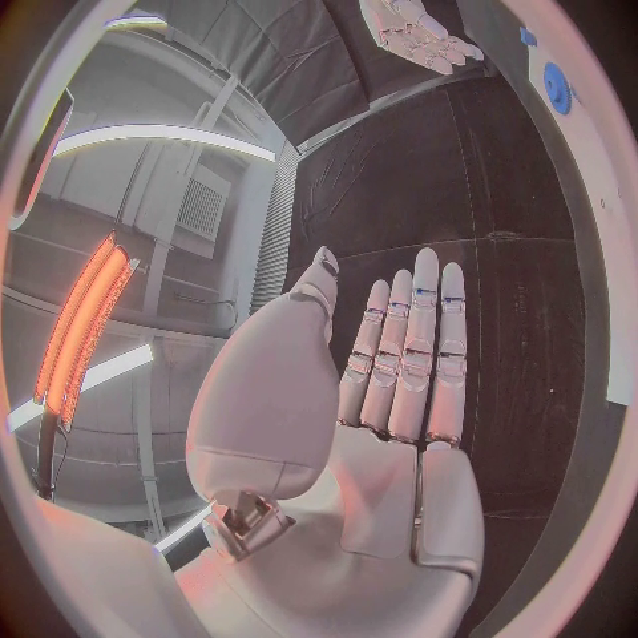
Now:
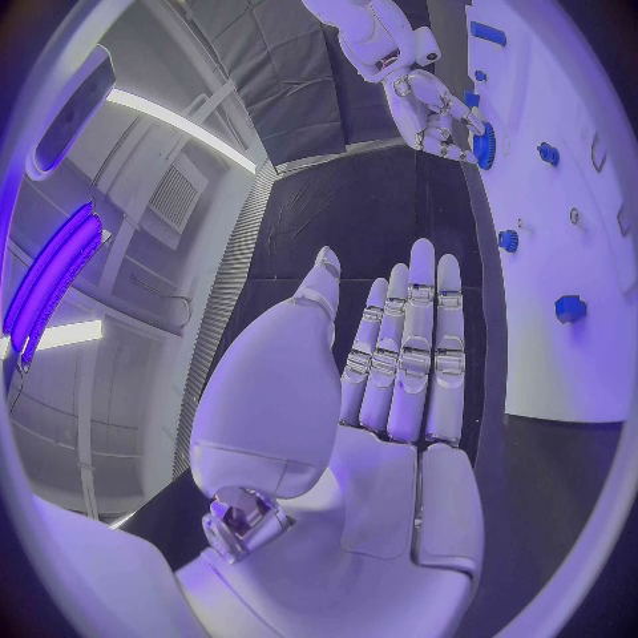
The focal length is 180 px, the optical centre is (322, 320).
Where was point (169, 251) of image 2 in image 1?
[206, 261]
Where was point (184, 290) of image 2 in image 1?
[226, 294]
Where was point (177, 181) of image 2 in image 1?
[200, 192]
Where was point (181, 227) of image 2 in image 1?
[213, 235]
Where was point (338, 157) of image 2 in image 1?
[362, 118]
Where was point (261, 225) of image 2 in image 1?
[293, 211]
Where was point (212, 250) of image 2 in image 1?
[247, 249]
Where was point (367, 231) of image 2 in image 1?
[412, 190]
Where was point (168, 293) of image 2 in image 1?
[212, 300]
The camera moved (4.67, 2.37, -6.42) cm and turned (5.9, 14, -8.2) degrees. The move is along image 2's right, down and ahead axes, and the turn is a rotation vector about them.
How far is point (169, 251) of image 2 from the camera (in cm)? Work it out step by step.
Match in image 1: (206, 261)
Lens distortion: too large to triangulate
Depth ≈ 149.2 cm
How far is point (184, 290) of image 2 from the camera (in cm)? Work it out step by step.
Match in image 1: (226, 294)
Lens distortion: too large to triangulate
Depth ≈ 154.9 cm
